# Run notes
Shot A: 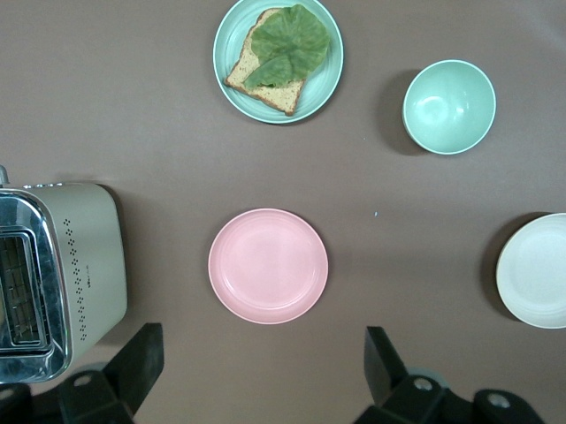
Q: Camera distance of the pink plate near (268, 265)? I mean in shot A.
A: 58.6 centimetres
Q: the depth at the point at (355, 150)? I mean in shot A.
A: 55.7 centimetres
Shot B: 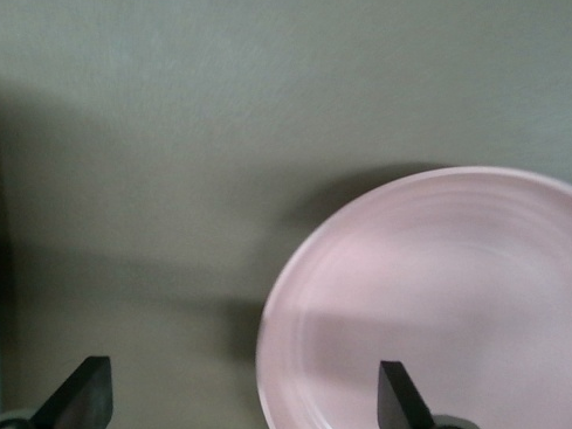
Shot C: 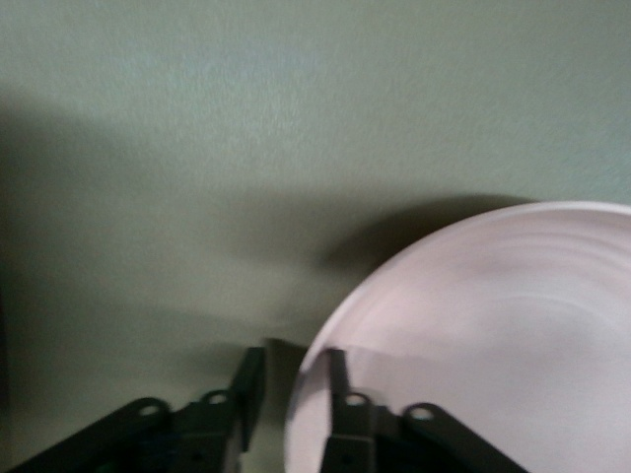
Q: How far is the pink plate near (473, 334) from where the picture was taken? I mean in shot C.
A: 15.2 centimetres
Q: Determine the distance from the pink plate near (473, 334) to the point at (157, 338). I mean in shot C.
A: 13.3 centimetres
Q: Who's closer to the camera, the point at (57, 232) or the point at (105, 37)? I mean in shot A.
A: the point at (57, 232)
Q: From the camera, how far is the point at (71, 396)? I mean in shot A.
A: 10.0 centimetres
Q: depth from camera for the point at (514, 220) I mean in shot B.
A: 22.6 centimetres
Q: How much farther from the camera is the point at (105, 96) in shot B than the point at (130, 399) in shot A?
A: 10.8 centimetres
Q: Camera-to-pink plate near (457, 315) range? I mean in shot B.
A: 23.9 centimetres
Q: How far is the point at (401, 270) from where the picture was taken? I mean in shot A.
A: 58.4 centimetres
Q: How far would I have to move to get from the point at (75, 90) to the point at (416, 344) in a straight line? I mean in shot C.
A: 16.8 centimetres
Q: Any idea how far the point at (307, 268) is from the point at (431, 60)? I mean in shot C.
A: 9.3 centimetres
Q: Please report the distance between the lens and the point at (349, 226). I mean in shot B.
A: 22.8 centimetres
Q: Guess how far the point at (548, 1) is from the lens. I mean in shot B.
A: 21.0 centimetres
